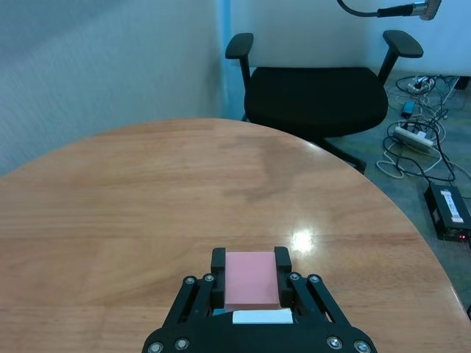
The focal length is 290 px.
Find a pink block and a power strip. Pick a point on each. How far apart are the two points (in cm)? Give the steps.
Pink block: at (251, 271), depth ≈ 16.1 cm
Power strip: at (417, 141), depth ≈ 143.7 cm
Offset across the image ≈ 95.2 cm
Depth offset = 143.7 - 16.1 = 127.6 cm
Total distance = √(offset across the image² + depth offset²) = √(95.2² + 127.6²) = 159.2 cm
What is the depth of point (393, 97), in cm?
186.2
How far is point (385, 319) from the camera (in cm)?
24.2
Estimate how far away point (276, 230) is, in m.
0.314
